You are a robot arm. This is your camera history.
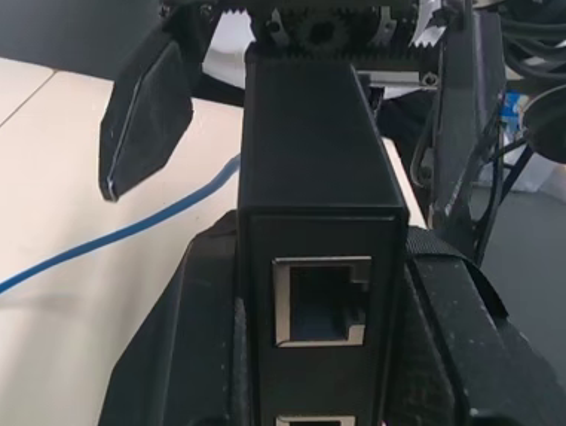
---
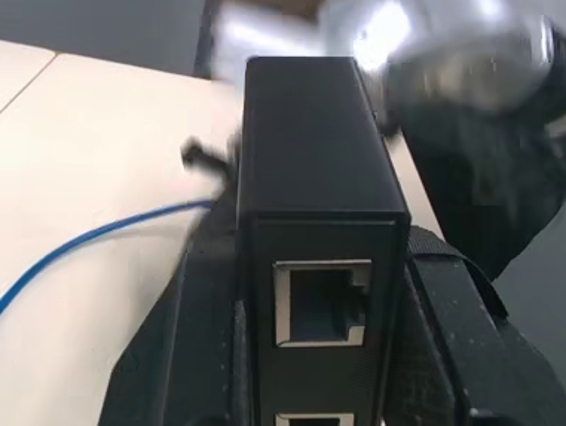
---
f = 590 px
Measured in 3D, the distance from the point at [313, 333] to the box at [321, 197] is 1.8 cm.
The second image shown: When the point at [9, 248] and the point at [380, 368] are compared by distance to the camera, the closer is the point at [380, 368].
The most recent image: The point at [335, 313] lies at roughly 7.4 cm from the camera.
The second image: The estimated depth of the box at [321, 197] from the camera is 7.1 cm.
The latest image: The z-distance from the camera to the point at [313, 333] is 7.5 cm.
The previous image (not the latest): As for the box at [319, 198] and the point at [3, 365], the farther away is the point at [3, 365].
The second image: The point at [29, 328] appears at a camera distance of 30.9 cm.
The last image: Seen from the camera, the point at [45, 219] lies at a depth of 38.3 cm.
